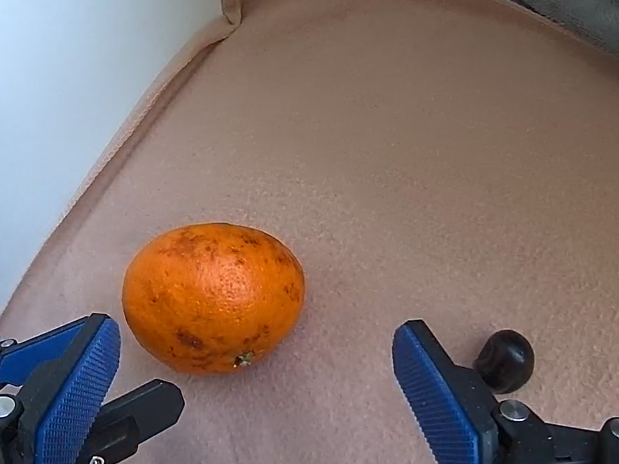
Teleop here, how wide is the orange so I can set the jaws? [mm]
69
